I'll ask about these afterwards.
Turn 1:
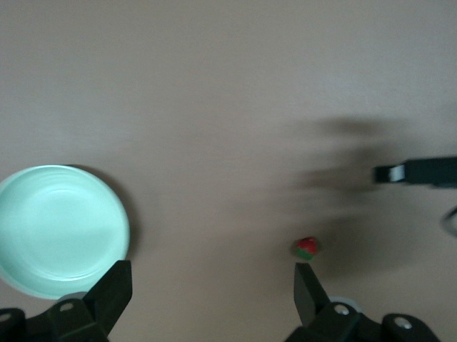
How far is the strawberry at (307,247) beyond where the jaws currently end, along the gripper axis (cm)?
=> 26.3
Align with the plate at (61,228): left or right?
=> left
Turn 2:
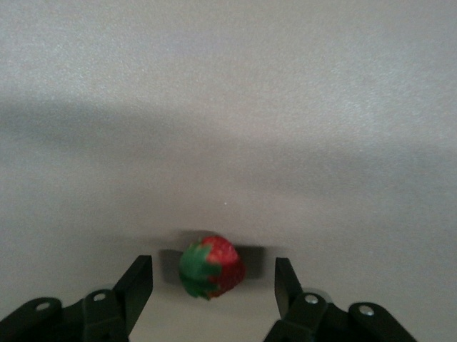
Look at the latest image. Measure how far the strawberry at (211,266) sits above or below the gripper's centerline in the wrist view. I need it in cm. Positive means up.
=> +1.8
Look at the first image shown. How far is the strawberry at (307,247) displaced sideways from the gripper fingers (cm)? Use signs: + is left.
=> -13.0
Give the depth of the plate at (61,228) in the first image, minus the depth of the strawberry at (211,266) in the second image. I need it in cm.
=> 27.5
